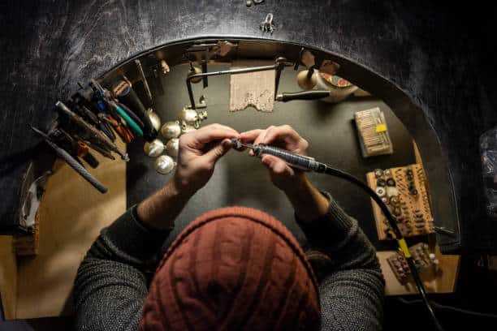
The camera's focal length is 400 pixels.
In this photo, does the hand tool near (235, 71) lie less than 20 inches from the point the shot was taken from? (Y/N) N
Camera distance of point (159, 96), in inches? 37.4 inches
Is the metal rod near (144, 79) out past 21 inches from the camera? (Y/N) Y
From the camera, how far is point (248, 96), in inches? 34.2 inches
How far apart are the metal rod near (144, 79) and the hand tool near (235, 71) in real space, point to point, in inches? 7.1 inches
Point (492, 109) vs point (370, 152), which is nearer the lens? Point (492, 109)
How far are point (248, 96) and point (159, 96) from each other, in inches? 8.8 inches
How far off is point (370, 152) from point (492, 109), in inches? 11.7 inches
